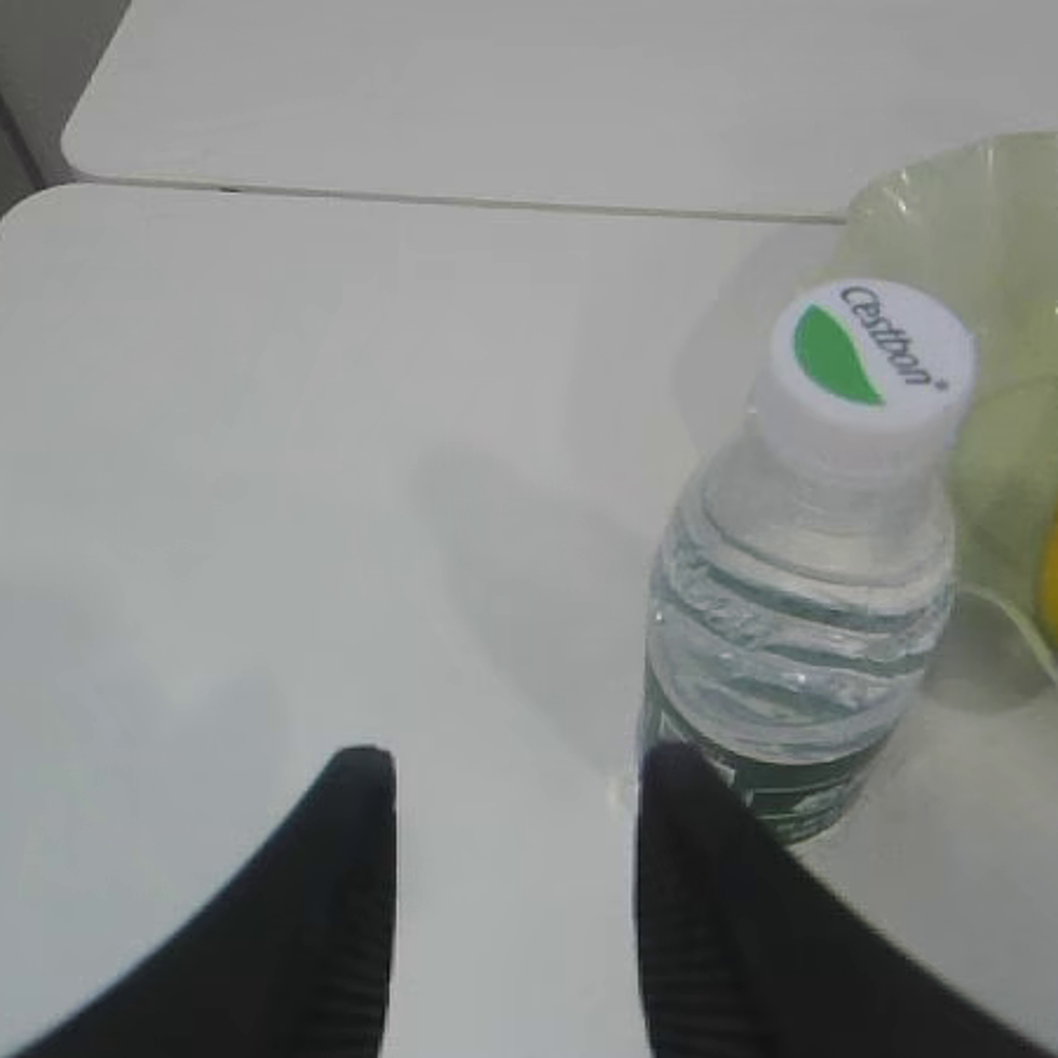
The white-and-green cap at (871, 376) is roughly 0.029 m across.
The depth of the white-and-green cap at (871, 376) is 0.172 m.
